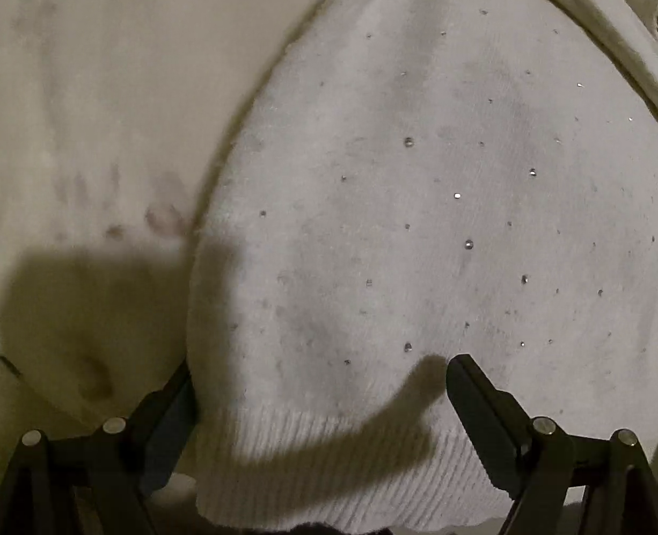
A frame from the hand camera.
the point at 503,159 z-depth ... 0.11 metres
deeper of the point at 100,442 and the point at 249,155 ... the point at 249,155
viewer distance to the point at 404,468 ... 0.09 metres
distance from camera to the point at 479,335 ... 0.11 metres
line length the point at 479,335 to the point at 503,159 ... 0.07 metres
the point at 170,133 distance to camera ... 0.10 metres
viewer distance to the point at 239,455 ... 0.09 metres
